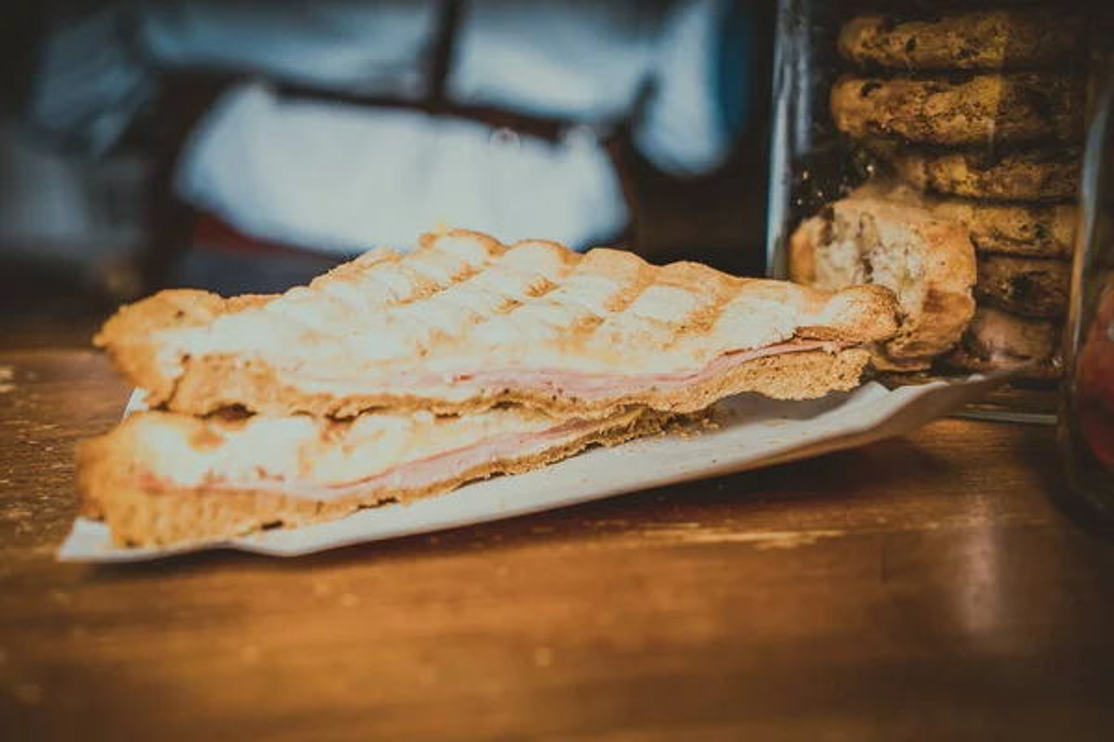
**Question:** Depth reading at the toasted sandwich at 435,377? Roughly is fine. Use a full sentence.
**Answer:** In this image, the depth of the toasted sandwich at 435,377 is roughly 366 millimetres.

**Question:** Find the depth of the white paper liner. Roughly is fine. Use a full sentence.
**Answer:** Along the camera's viewing axis, the white paper liner is 376 millimetres out.

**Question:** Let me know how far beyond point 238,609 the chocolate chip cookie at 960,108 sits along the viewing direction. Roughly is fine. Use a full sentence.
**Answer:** How much farther the chocolate chip cookie at 960,108 is than point 238,609 from the camera: 83 millimetres.

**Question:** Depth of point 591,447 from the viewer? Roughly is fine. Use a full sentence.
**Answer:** The distance from the camera to point 591,447 is 394 millimetres.

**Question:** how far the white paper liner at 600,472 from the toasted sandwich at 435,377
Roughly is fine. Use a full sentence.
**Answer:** The distance of the white paper liner at 600,472 from the toasted sandwich at 435,377 is about 44 millimetres.

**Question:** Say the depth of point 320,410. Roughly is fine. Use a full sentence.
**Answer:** Point 320,410 lies at roughly 362 millimetres from the camera.

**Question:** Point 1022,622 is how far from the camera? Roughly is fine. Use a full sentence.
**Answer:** Judging by eye, point 1022,622 is 326 millimetres from the camera.

